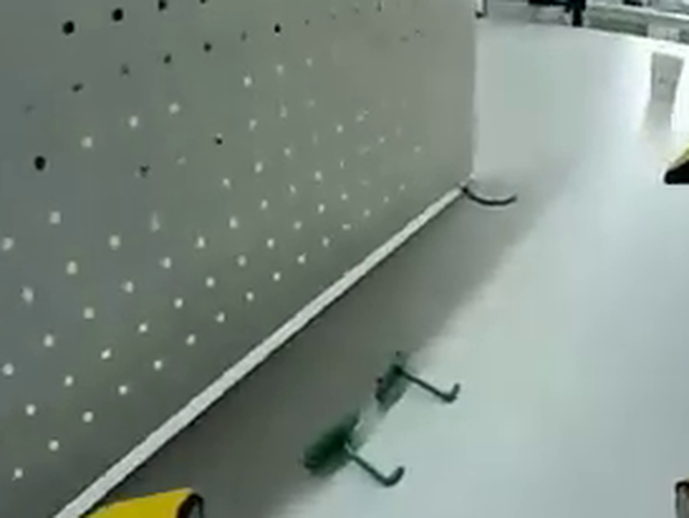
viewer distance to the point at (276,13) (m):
0.28
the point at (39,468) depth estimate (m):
0.23
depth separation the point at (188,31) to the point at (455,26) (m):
0.21
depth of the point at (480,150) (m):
0.66
